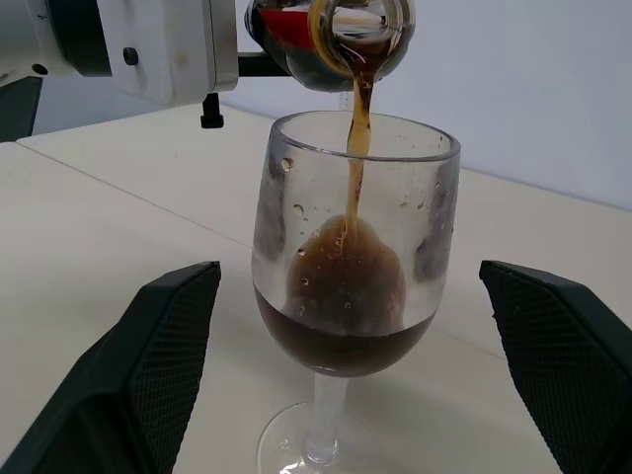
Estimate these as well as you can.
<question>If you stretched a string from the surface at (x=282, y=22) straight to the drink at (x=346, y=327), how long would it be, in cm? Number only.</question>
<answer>11.2</answer>
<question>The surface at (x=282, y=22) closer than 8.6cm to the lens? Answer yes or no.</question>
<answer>No</answer>
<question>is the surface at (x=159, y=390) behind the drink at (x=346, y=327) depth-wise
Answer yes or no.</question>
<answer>No</answer>
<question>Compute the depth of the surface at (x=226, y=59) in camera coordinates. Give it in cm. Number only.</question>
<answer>12.9</answer>
